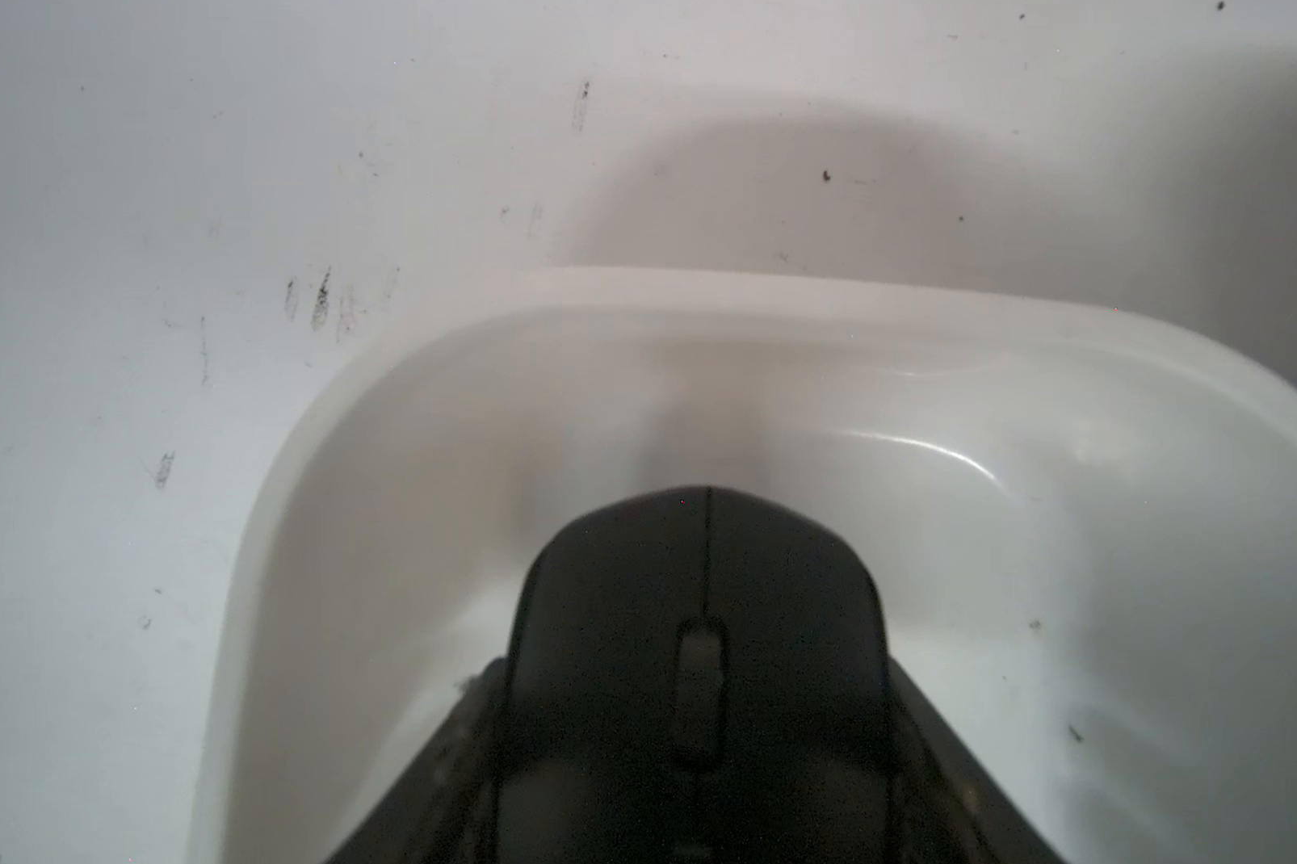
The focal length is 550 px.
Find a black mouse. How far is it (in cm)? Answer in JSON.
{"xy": [758, 699], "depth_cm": 7.1}
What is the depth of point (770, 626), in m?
0.076
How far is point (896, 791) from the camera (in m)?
0.079
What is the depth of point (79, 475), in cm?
15.4
